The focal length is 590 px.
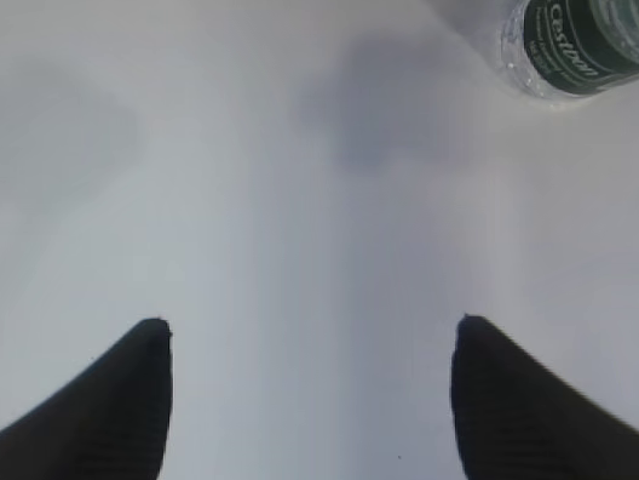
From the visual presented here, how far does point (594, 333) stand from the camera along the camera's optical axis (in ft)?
1.01

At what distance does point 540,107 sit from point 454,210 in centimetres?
6.7

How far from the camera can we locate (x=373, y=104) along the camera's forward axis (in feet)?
0.94

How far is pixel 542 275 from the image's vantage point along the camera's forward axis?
30.2 cm

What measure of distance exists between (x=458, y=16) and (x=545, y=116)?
66 mm

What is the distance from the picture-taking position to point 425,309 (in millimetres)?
294

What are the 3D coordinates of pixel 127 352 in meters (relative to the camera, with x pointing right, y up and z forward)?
(-0.032, -0.019, 0.102)

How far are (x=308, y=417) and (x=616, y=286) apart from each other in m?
0.17

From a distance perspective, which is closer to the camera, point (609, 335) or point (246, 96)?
point (246, 96)

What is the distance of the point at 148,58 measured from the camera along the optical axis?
0.884 feet

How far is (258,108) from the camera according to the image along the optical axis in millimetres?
278

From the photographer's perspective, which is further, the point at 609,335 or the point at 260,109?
the point at 609,335

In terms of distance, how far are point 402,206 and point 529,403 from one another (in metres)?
0.21

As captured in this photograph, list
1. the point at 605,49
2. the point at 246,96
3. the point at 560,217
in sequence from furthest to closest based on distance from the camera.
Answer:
the point at 560,217 → the point at 246,96 → the point at 605,49

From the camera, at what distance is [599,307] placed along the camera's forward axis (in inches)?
12.09

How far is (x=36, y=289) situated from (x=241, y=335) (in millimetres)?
94

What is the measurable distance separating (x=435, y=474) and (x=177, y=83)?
0.22 metres

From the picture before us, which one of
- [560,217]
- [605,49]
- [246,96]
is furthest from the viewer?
[560,217]

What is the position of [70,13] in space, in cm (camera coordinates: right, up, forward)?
(-11.3, 10.2, 26.4)

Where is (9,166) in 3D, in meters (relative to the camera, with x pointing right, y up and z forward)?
(-0.139, 0.033, 0.264)

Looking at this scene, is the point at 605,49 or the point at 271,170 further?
the point at 271,170

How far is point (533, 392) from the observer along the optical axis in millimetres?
91

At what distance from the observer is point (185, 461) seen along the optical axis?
0.28m
